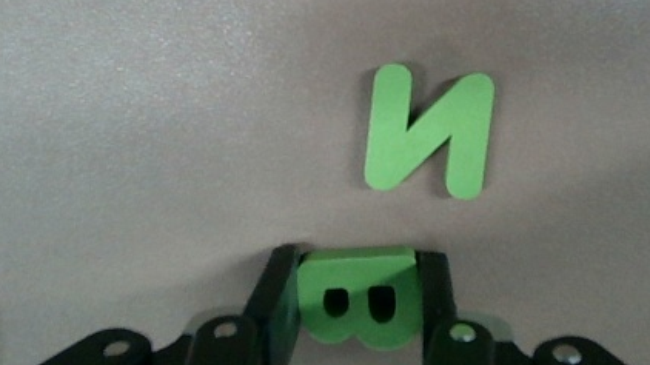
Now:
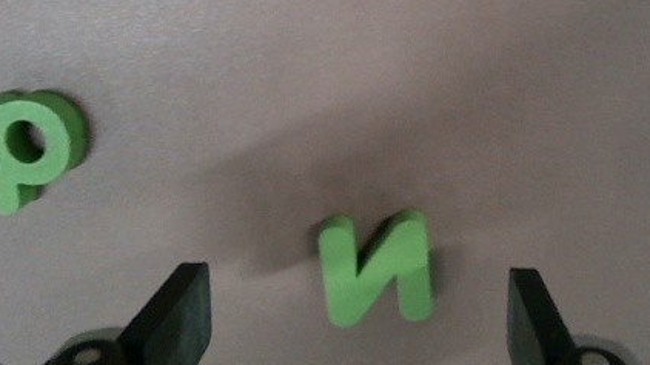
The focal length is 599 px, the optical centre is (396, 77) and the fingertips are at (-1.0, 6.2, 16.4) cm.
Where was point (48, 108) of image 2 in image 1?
out of view
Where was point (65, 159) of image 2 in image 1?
out of view
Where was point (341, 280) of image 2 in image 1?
[388, 130]
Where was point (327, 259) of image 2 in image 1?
[379, 101]
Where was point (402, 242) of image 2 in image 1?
[467, 97]
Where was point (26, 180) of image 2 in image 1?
out of view
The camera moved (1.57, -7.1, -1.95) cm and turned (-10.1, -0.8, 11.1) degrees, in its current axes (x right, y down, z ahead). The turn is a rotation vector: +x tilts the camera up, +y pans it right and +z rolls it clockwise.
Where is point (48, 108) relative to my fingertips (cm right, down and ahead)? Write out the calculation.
In image 1: out of view, so can't triangulate
Estimated depth: about 15.6 cm
Right of the camera = (x - centre x) * depth / focal length = (48 - 396) * 15.6 / 599 = -9.1 cm
Down from the camera = (y - centre y) * depth / focal length = (108 - 77) * 15.6 / 599 = 0.8 cm
From the fingertips = (right, down, depth) - fingertips = (-9.1, 0.8, 15.6) - (-1.0, 6.2, 16.4) = (-8.1, -5.4, -0.8) cm
Between the fingers? no
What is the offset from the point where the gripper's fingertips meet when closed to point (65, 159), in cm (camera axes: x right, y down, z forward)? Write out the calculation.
In image 1: out of view, so can't triangulate
Estimated depth: about 15.9 cm
Right of the camera = (x - centre x) * depth / focal length = (65 - 396) * 15.9 / 599 = -8.8 cm
Down from the camera = (y - centre y) * depth / focal length = (159 - 77) * 15.9 / 599 = 2.2 cm
From the fingertips = (right, down, depth) - fingertips = (-8.8, 2.2, 15.9) - (-1.0, 6.2, 16.4) = (-7.8, -4.0, -0.5) cm
Between the fingers? no
